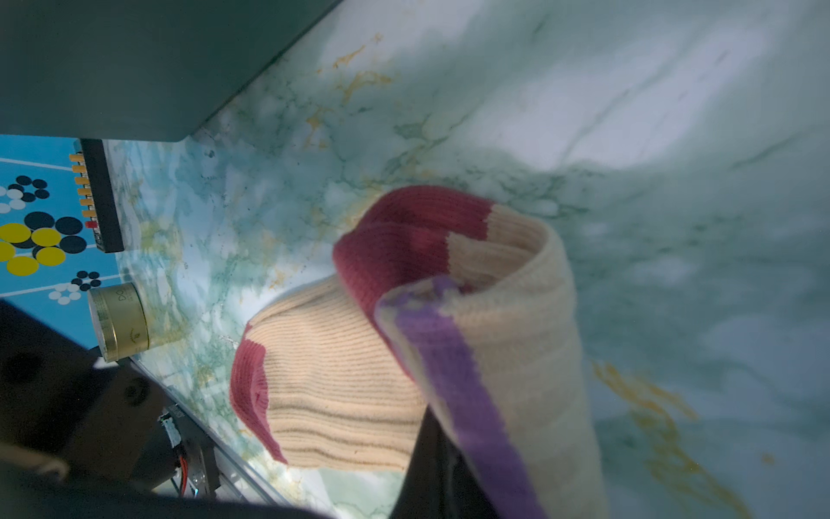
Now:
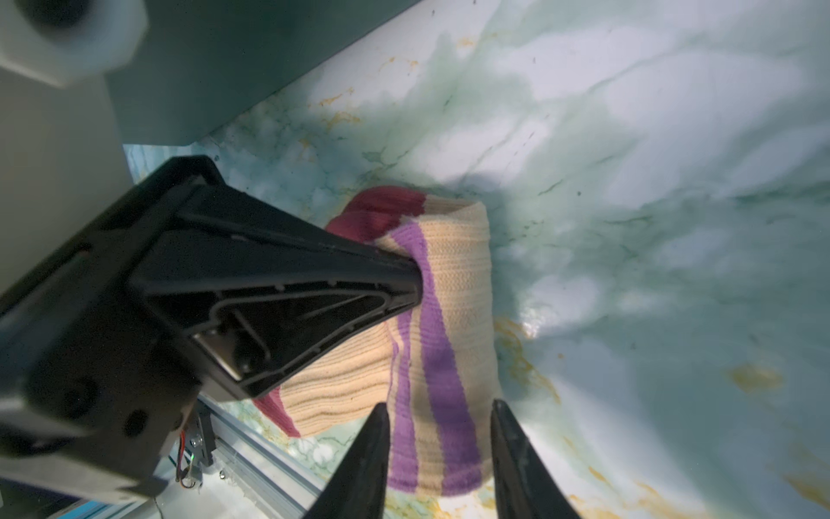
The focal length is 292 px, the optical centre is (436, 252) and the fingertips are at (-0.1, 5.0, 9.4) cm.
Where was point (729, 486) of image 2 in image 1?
out of view
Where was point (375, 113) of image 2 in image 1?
[414, 65]
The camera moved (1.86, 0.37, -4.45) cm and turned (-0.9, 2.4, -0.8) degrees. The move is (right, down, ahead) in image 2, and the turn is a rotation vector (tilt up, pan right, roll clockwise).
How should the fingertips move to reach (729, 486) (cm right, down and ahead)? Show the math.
In image 1: out of view, so can't triangulate
Depth: about 8.5 cm
Right of the camera: about 8.6 cm
Down from the camera: about 6.5 cm
From the fingertips = (right, down, depth) - fingertips = (8.6, 6.5, 8.5) - (-0.1, 5.0, 9.4) = (8.7, 1.5, -0.9) cm
Between the fingers? no
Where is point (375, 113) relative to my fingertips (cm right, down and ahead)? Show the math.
In image 1: (414, 65)
Lens distortion: small
Corrected for the turn = (414, 65) rotated by (0.9, -2.4, 0.8) degrees = (404, 57)
Disparity in y = 57 - 113 = -56 px
Pixels from centre = 57 - 252 = -195 px
Depth = (focal length * move down - pixels from centre * move ahead) / disparity = (292 * 0.37 - (-195) * (-4.45)) / (-56) = (108.04 - 867.75) / (-56) = -759.71 / (-56) = 13.6 cm
Right of the camera: about -2.9 cm
Down from the camera: about -6.1 cm
From the fingertips = (right, down, depth) - fingertips = (-2.9, -6.1, 13.6) - (-0.1, 5.0, 9.4) = (-2.8, -11.1, 4.2) cm
Between the fingers? no
